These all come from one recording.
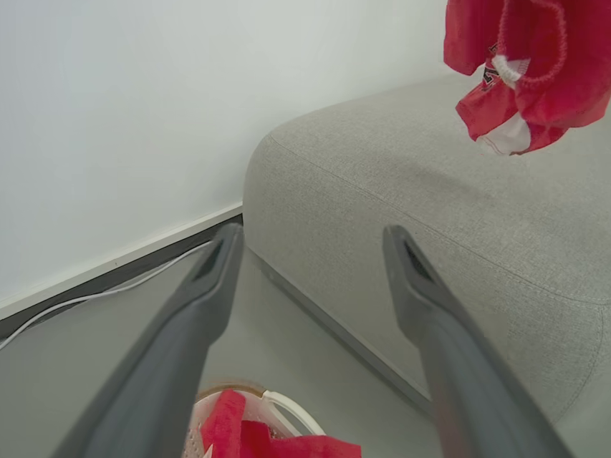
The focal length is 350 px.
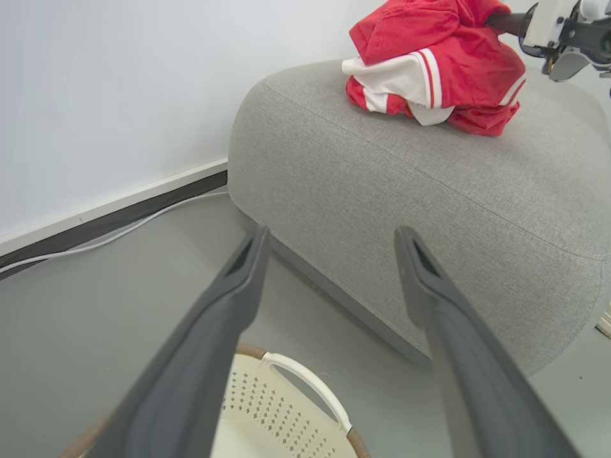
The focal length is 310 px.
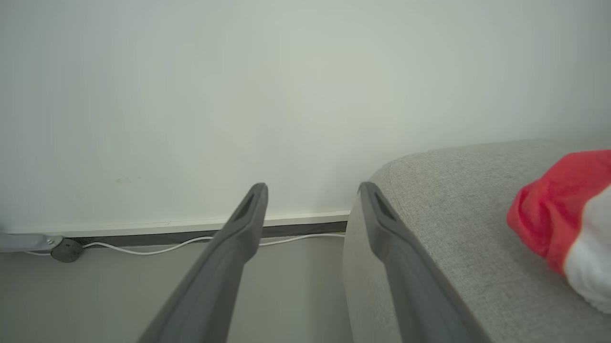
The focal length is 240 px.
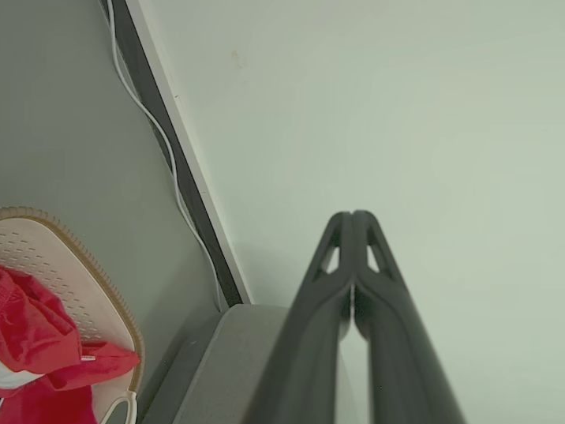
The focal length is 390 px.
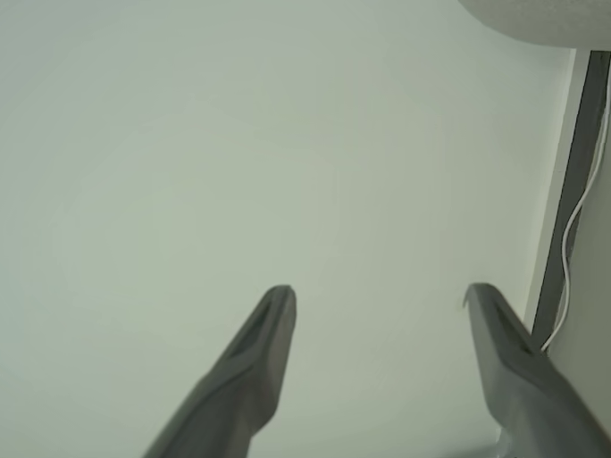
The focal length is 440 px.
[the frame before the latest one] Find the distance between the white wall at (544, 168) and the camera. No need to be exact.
56 centimetres
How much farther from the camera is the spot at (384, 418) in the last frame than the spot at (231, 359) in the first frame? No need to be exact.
27 centimetres
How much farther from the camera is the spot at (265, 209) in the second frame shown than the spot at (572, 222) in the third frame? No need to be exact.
37 centimetres
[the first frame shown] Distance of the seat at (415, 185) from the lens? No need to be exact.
42 centimetres
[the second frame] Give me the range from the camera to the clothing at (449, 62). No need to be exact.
31 centimetres
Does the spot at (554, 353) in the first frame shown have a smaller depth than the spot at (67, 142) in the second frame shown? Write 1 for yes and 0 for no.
1
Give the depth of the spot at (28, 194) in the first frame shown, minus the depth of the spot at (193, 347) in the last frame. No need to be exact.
-28 centimetres
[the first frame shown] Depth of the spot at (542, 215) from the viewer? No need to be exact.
37 centimetres
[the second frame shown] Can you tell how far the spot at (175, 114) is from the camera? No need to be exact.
53 centimetres
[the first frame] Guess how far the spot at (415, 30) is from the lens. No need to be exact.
92 centimetres
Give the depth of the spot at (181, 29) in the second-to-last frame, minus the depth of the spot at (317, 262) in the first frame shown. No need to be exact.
10 centimetres
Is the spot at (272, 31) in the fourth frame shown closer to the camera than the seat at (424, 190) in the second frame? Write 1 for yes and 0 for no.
0
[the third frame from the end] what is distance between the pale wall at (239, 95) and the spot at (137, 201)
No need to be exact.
33 centimetres
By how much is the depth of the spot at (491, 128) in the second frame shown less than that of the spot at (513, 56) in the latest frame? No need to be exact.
22 centimetres
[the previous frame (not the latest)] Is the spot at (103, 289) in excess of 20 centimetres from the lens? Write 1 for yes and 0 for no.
1
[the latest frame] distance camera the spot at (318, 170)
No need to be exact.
64 centimetres
